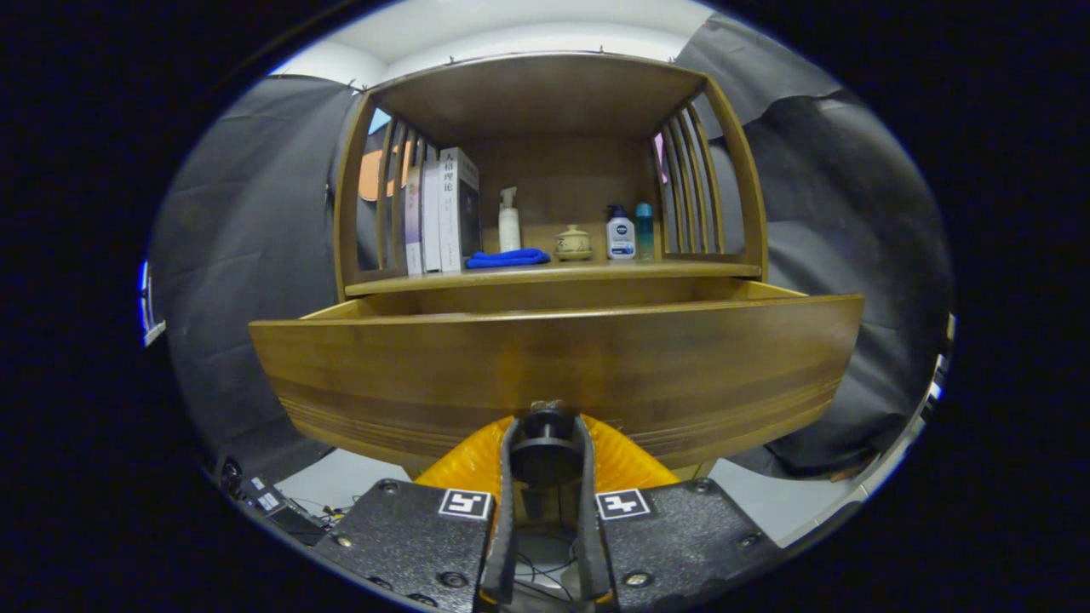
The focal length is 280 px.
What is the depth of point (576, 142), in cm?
54.1
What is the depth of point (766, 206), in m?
0.71
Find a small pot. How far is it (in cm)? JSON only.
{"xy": [573, 241], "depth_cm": 52.7}
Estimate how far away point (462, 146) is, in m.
0.54
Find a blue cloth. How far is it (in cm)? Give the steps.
Pixel: (524, 256)
Edge pixels: (468, 260), (549, 255)
Apparent span = √((549 - 468)² + (260 - 255)²) = 81 px
Real span ≈ 14.5 cm
Distance from the camera = focal length × real span / apparent span = 280 × 14.5 / 81 = 50.1 cm
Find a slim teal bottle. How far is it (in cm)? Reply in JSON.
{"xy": [645, 224], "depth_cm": 55.0}
